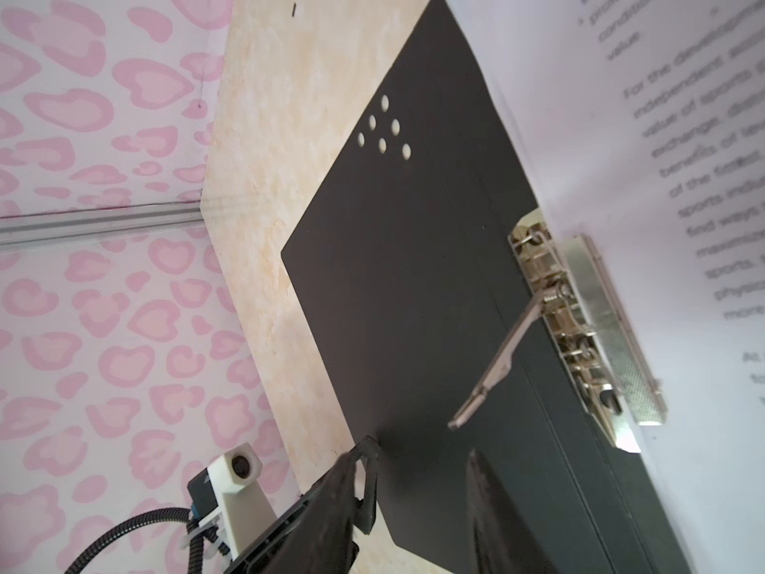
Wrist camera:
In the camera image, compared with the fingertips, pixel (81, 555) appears lower.
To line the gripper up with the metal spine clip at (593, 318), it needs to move 7.6 cm right.
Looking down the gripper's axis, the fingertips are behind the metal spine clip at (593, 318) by 4.7 cm.
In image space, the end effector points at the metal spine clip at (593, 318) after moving up.
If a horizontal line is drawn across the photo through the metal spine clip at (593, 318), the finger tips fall below it.
